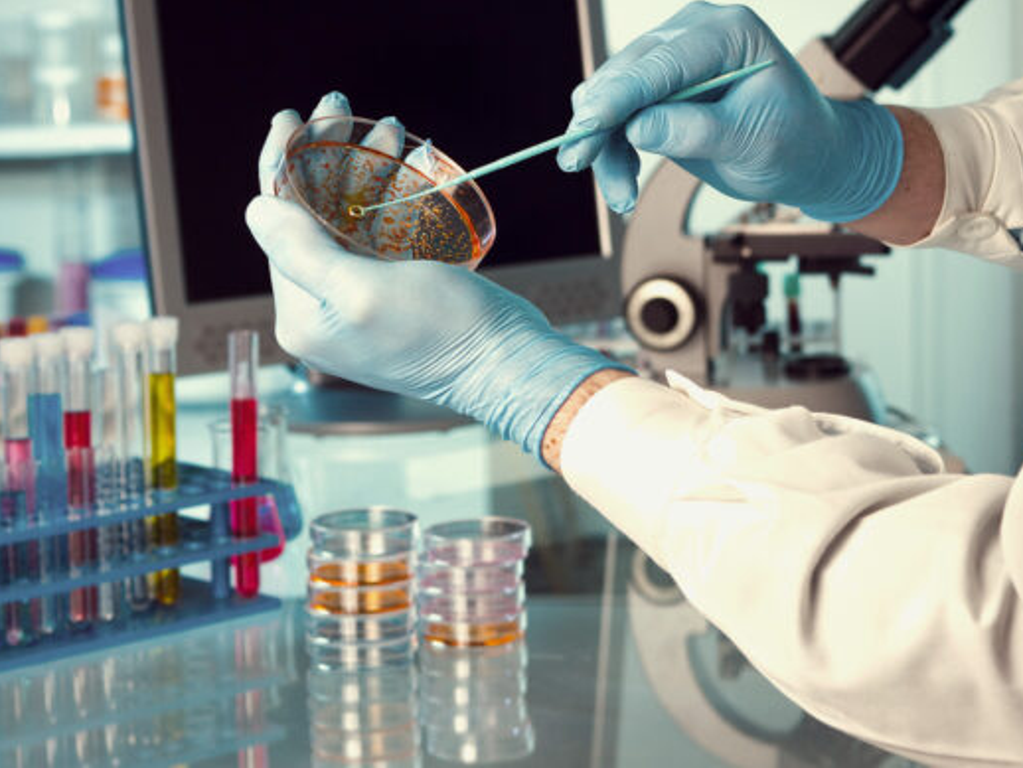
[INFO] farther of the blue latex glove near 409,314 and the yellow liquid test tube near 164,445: the yellow liquid test tube
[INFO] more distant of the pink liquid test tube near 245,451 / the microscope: the microscope
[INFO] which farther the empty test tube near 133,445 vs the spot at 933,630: the empty test tube near 133,445
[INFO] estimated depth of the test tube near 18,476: 119 cm
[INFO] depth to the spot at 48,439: 123 cm
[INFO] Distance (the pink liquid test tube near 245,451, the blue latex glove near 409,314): 27 cm
